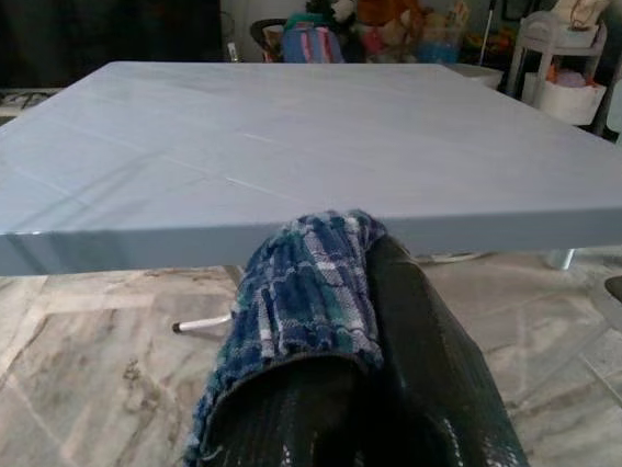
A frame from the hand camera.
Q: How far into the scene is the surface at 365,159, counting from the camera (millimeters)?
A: 467
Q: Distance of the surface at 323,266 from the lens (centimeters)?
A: 7.2
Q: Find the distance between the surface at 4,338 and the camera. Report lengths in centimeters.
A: 118.1
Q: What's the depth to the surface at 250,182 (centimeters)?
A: 40.8
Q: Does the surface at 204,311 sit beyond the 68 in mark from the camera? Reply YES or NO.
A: NO
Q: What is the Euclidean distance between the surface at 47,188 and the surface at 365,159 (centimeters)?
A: 30.5
